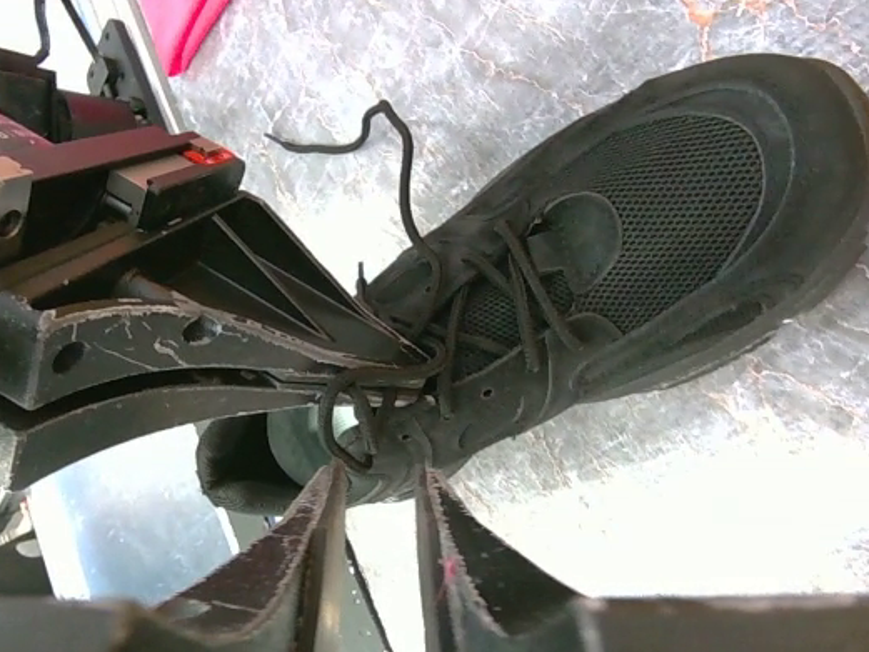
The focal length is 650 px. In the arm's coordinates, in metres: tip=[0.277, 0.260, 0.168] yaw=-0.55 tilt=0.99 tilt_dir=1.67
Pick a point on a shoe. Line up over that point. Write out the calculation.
Shoe: at (649, 244)
Spot straight below the gripper: (645, 403)
Gap right in the picture ~ 0.027 m
Gap up in the picture ~ 0.056 m
Picture right, in the arm's axes = (cos(yaw), sin(yaw)) = (cos(-0.55), sin(-0.55)) = (0.853, -0.523)
Picture up, in the arm's axes = (-sin(yaw), cos(yaw)) = (0.523, 0.853)
Move = gap right * picture right + gap up * picture up = 0.027 * (0.853, -0.523) + 0.056 * (0.523, 0.853) = (0.052, 0.034) m
Goal = tip + move = (0.277, 0.260) + (0.052, 0.034) = (0.329, 0.294) m
Length of the move = sqrt(0.052**2 + 0.034**2) = 0.062 m
Lined up before moving (within 0.02 m)? 0.062 >= 0.02, so no
